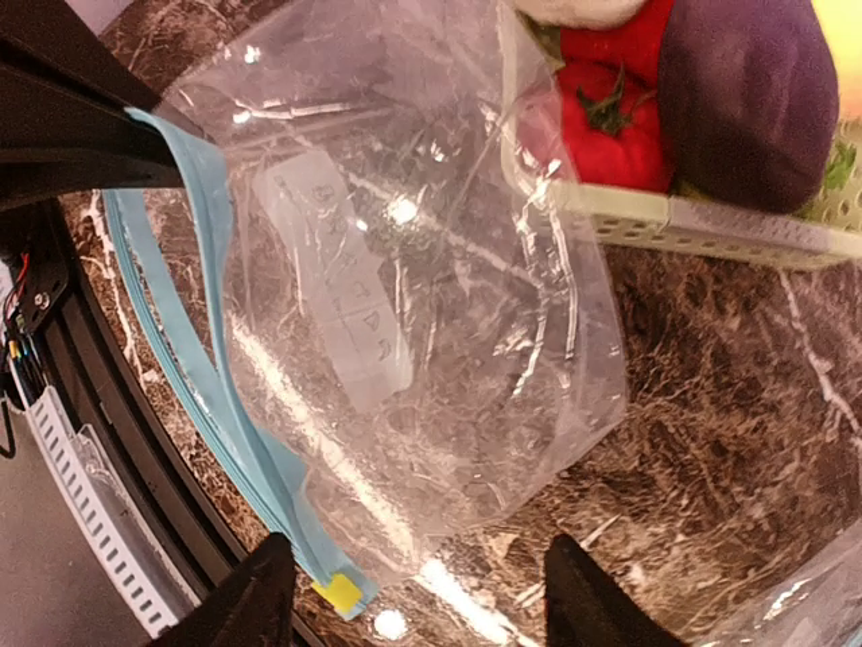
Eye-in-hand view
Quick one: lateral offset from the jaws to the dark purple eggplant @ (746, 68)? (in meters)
Maybe 0.103 m right.
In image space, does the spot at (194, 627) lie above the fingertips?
No.
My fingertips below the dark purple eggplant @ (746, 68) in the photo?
Yes.
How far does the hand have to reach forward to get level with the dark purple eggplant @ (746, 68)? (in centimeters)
Something like 6.7 cm.
